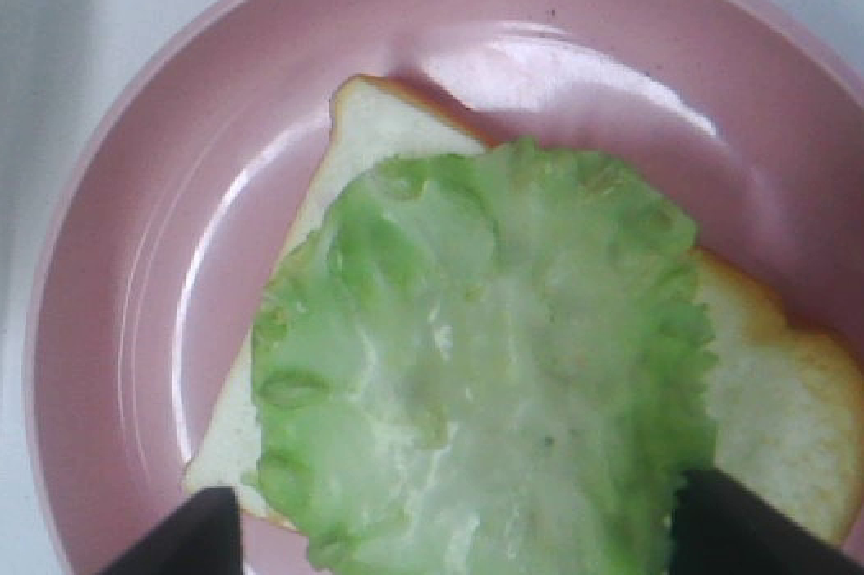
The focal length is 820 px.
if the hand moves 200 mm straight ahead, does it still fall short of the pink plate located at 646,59 no
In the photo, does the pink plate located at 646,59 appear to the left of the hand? no
